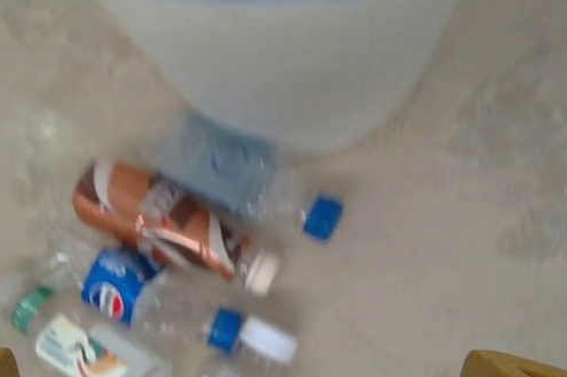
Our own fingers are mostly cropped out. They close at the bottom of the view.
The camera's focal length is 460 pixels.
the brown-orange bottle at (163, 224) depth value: 33.0 cm
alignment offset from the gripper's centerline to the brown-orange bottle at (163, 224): left 5.5 cm; down 8.6 cm
